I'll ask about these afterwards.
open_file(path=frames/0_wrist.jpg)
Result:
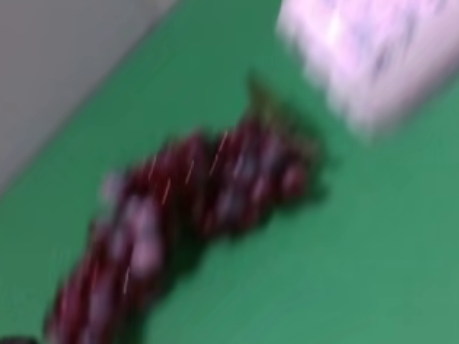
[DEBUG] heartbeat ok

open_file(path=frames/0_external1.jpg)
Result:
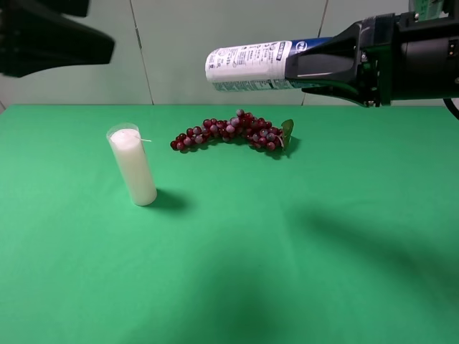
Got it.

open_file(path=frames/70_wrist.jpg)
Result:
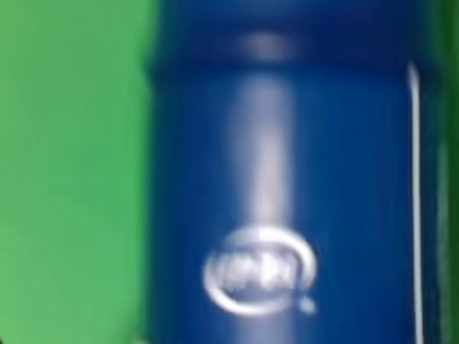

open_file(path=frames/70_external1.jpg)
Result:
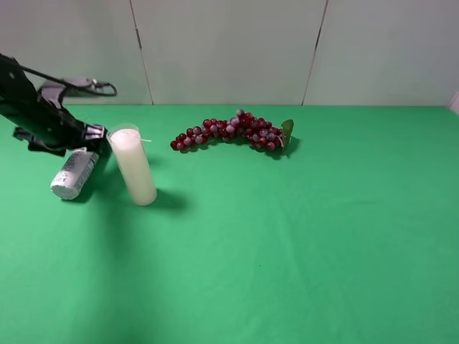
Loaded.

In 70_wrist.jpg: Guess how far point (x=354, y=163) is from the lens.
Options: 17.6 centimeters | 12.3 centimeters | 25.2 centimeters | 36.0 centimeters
12.3 centimeters
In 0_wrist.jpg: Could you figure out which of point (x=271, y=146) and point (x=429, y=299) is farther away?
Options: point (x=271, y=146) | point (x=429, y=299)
point (x=271, y=146)
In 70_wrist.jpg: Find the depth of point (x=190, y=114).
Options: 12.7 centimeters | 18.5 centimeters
12.7 centimeters
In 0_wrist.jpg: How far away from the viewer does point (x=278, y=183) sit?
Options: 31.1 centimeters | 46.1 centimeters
46.1 centimeters
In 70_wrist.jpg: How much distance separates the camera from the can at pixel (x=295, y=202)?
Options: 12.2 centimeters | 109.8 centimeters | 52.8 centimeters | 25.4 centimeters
12.2 centimeters
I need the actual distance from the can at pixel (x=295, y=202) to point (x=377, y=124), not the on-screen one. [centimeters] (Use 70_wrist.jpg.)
1.7 centimeters.
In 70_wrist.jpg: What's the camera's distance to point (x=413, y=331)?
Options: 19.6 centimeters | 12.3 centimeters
12.3 centimeters
